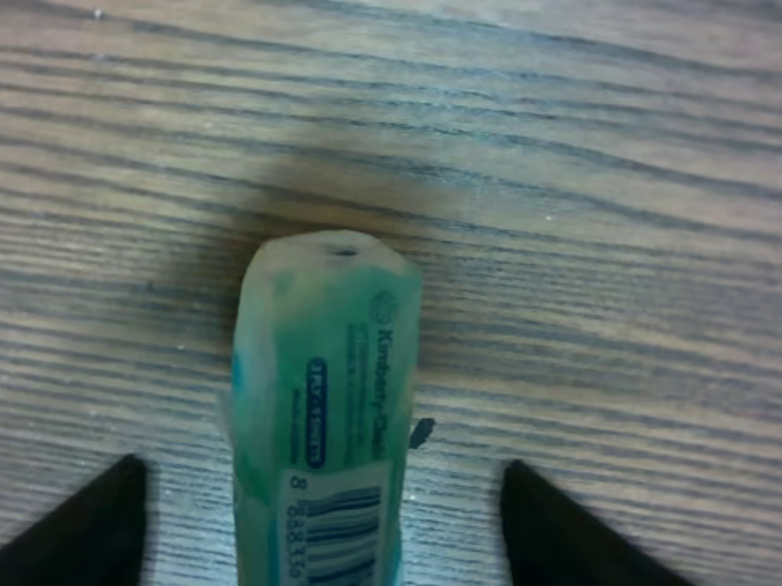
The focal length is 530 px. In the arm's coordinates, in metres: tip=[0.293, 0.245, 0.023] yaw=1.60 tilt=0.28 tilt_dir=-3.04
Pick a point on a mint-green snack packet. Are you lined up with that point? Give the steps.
Mint-green snack packet: at (318, 401)
Where the gripper would land: (336, 484)
Error right in the picture ≈ -0.001 m
Error up in the picture ≈ 0.021 m
Picture right, in the arm's axes = (cos(yaw), sin(yaw)) = (cos(1.60), sin(1.60)) = (-0.029, 1.000)
Picture up, in the arm's axes = (-sin(yaw), cos(yaw)) = (-1.000, -0.029)
Move = error right * picture right + error up * picture up = -0.001 * (-0.029, 1.000) + 0.021 * (-1.000, -0.029) = (-0.021, -0.002) m
Goal = tip + move = (0.293, 0.245) + (-0.021, -0.002) = (0.272, 0.243) m
Distance to move = sqrt((-0.021)^2 + (-0.002)^2) = 0.021 m
Lined up (within 0.02 m)? 0.021 >= 0.02, so no
